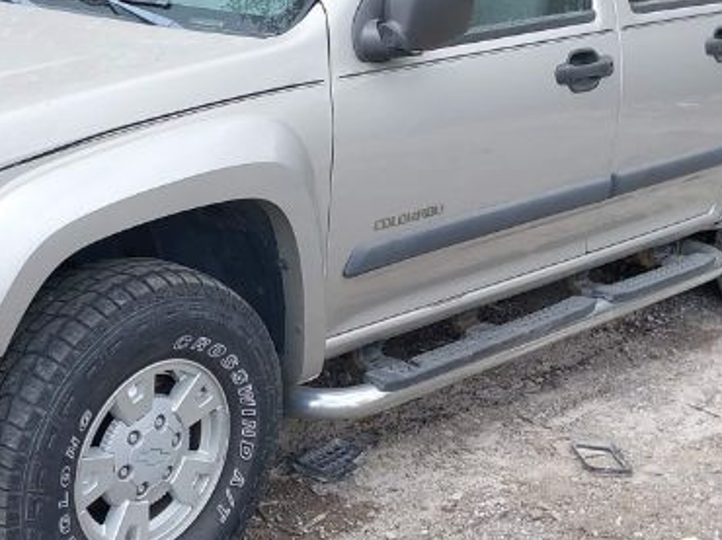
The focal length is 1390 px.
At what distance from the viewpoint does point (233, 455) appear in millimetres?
3376

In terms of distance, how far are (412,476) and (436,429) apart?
1.20ft

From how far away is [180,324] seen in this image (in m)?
3.11

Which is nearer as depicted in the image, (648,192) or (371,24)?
(371,24)

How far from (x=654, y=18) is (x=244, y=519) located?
214 centimetres

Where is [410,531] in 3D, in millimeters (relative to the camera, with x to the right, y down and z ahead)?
(130, 707, 3838)

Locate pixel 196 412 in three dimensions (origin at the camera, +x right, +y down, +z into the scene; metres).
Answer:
(-0.39, 0.34, 3.27)

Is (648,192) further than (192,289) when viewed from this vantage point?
Yes

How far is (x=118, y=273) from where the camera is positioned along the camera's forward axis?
122 inches

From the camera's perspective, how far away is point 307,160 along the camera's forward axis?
133 inches

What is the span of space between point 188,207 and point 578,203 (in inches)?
62.9

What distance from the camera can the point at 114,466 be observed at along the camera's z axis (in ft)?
10.3

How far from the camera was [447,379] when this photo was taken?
157 inches

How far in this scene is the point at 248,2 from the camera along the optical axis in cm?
357

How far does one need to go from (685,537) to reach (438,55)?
1458 mm

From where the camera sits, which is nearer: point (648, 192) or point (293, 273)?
point (293, 273)

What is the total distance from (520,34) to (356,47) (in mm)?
704

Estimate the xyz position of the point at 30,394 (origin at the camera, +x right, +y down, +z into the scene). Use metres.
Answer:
(-0.69, 0.26, 2.87)

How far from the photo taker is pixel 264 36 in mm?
3422

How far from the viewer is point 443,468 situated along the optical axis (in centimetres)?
422

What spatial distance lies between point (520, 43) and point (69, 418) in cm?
178
